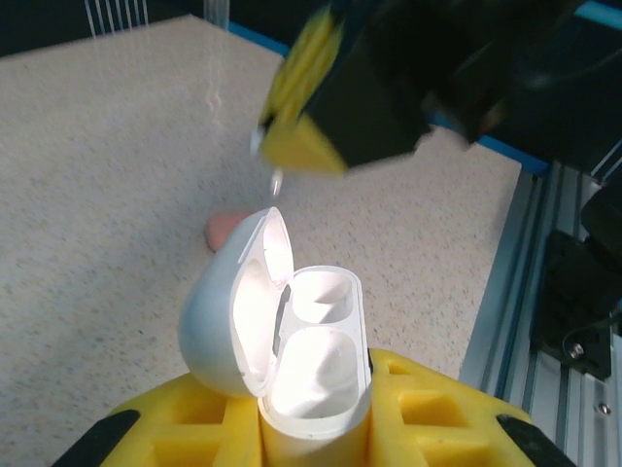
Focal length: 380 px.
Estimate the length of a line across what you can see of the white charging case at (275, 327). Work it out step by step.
Physical span ≈ 4.1 cm
Opposite edges: (214, 256), (365, 430)
Apparent span = √((365 − 214)² + (430 − 256)²) = 230 px
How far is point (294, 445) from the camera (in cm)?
6.2
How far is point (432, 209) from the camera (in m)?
0.477
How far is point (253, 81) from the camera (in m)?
0.626
